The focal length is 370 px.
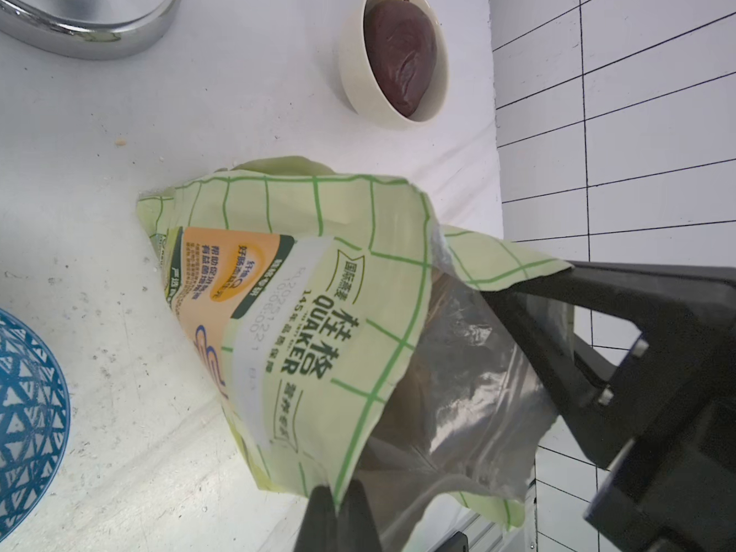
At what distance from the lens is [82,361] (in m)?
0.205

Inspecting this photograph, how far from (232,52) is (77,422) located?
0.266m

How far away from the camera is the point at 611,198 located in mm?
502

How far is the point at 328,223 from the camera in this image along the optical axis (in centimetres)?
10.7

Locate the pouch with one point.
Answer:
[308, 329]

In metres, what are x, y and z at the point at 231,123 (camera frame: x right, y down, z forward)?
(-0.106, -0.109, 0.275)

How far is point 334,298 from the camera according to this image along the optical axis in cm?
9.5

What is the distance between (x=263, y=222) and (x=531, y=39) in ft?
1.782

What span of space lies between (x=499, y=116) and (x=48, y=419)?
0.599 metres

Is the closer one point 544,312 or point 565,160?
point 544,312

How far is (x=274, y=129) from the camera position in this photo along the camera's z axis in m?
0.303

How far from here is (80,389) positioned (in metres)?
0.204

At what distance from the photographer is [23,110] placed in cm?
18.6

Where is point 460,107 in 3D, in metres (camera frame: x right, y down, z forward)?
(0.113, -0.202, 0.502)

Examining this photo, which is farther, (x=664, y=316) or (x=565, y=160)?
(x=565, y=160)

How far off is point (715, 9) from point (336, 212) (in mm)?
516

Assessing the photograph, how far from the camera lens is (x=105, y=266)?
21.4 cm

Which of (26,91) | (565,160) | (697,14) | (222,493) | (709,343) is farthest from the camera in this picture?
(565,160)
